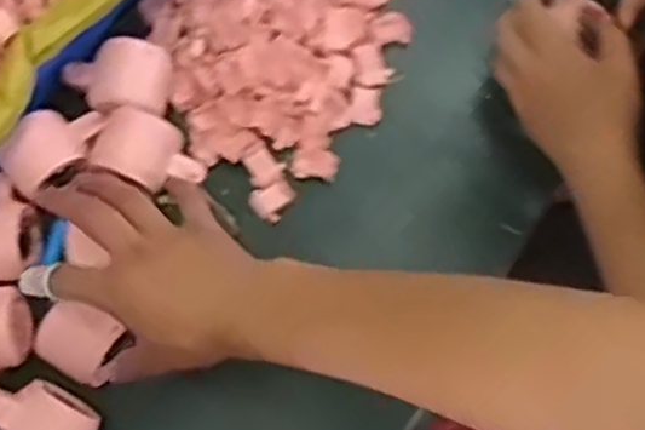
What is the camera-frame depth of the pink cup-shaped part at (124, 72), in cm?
68.2
